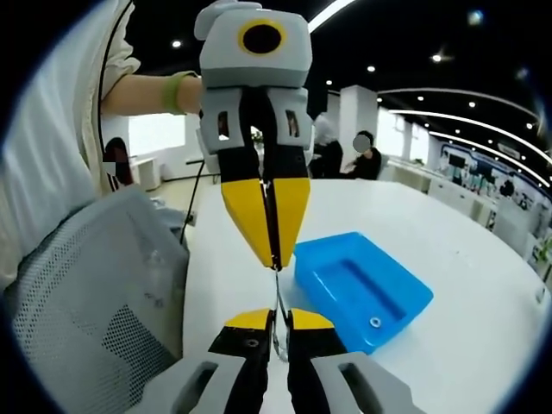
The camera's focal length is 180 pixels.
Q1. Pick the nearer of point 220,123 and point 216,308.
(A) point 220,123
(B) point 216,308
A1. (A)

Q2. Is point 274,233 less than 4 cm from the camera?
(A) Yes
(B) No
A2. (B)

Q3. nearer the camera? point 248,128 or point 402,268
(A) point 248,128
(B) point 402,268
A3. (A)

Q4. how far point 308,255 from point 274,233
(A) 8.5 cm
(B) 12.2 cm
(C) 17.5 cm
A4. (C)

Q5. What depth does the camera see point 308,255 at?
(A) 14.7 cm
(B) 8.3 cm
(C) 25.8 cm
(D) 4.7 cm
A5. (C)

